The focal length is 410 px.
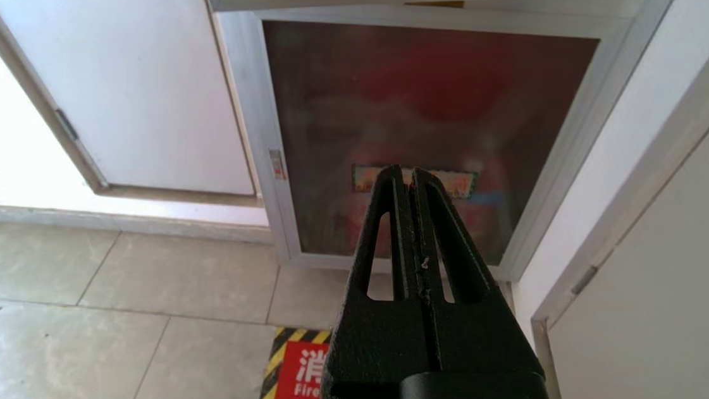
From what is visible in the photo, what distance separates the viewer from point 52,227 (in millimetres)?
1476

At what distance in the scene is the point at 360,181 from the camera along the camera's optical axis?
92.3 cm

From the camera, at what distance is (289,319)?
1247mm

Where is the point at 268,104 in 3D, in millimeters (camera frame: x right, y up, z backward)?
(-165, 182, -789)

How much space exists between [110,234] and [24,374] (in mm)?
469

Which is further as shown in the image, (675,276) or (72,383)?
(72,383)

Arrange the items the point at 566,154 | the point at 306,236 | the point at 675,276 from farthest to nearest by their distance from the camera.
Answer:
the point at 306,236 → the point at 566,154 → the point at 675,276

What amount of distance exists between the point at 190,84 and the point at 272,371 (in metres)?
0.793

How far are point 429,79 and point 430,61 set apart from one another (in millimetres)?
35

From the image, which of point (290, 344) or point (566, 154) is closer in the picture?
point (566, 154)

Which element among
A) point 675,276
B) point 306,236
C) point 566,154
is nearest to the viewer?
point 675,276

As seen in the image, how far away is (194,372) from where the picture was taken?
1.162 m

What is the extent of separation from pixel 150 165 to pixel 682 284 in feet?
4.296

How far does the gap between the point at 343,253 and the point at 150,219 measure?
0.714m

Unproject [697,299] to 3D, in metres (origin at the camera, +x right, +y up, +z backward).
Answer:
(0.457, -0.133, -0.527)

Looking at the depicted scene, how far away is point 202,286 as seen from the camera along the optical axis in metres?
1.335

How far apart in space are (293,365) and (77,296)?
0.721 metres

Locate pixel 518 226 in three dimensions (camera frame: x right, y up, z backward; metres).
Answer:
(0.396, -0.064, -0.983)

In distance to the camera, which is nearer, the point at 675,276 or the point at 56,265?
the point at 675,276

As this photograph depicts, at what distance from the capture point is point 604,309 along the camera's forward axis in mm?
749

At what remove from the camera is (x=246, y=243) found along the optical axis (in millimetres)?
1446

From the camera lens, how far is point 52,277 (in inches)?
52.98

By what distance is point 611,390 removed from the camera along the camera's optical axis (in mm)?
717
